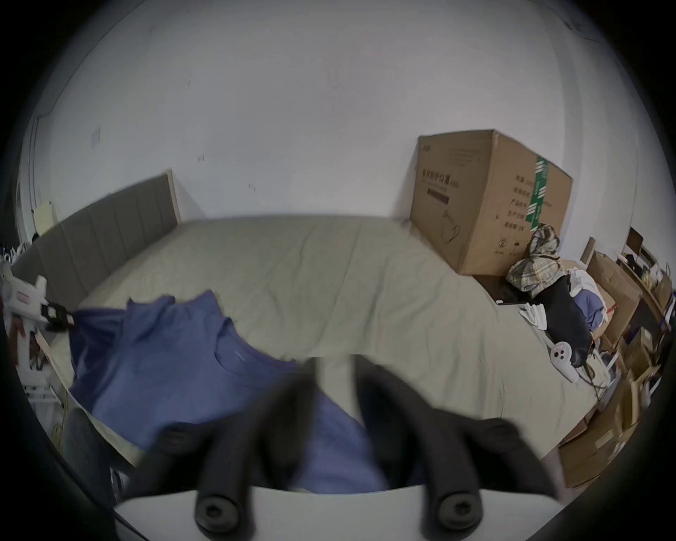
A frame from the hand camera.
(1) Would the surface at (294, 222) be farther from the viewpoint than the surface at (315, 304)?
Solution: yes
(2) Would the surface at (268, 317) be farther from the viewpoint than the surface at (290, 189)?
Solution: no
(3) Would the surface at (397, 109) be farther from the viewpoint than the surface at (230, 288)?
Solution: yes
(4) I'd like to know the distance between the surface at (397, 109) and the surface at (290, 189).
Solution: 0.737 m
(5) Estimate depth: the surface at (493, 138).
Solution: 0.372 m
(6) What's the as-the-crow-flies distance from the surface at (493, 138) to the surface at (294, 222)?
Solution: 0.890 m
